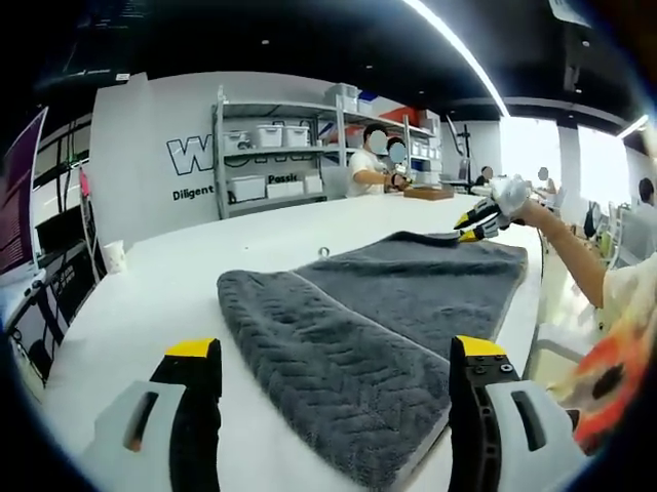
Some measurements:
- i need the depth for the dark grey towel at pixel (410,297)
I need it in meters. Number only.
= 0.280
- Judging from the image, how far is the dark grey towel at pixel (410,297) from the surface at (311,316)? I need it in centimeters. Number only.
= 13.5
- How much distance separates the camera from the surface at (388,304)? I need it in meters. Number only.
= 0.268
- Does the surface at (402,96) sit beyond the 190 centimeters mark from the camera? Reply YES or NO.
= YES
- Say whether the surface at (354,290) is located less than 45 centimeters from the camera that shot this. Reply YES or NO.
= YES
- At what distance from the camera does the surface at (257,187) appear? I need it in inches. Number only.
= 90.6
